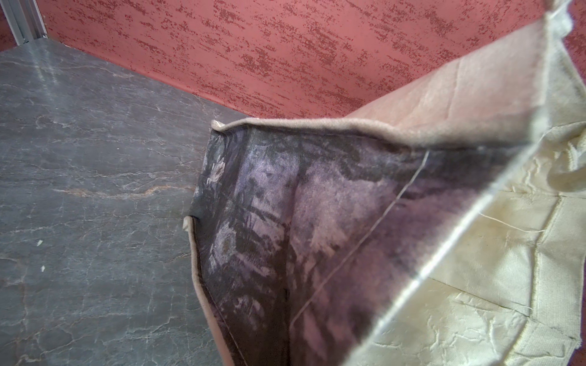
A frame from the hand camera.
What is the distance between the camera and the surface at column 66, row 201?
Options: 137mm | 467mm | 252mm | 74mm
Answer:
252mm
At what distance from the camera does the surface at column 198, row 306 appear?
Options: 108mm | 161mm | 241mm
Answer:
241mm
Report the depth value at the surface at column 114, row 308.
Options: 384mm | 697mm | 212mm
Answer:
212mm
